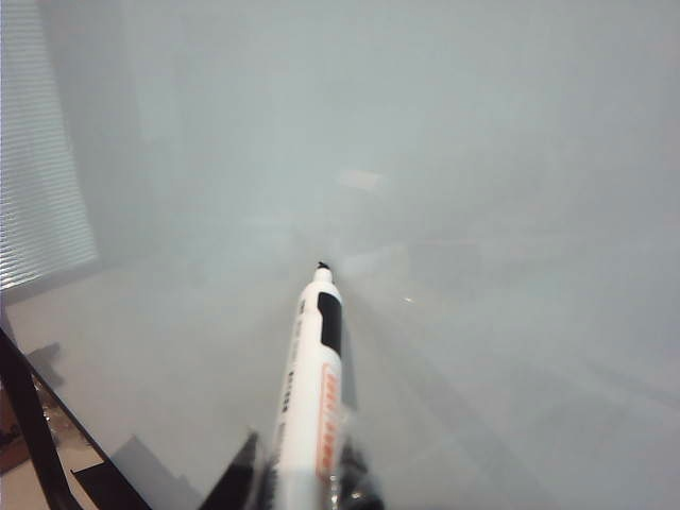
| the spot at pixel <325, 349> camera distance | 5 inches |
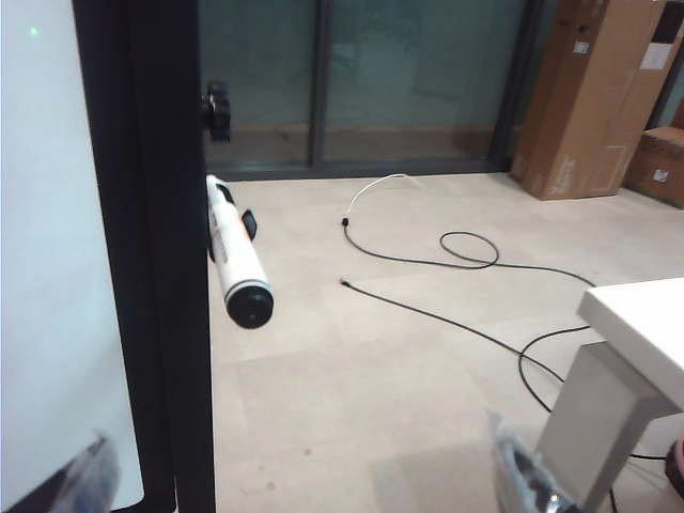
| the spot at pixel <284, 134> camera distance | 90 inches |
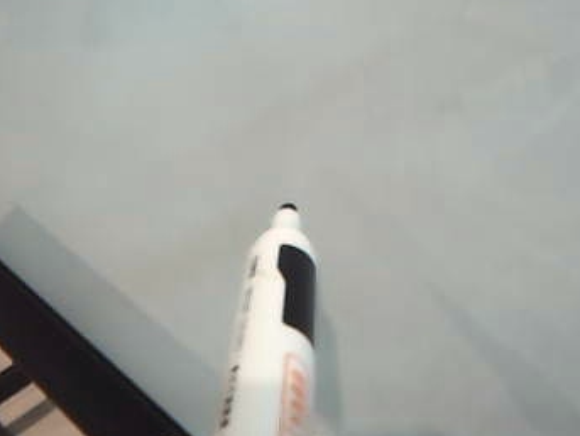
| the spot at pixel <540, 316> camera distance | 8 inches |
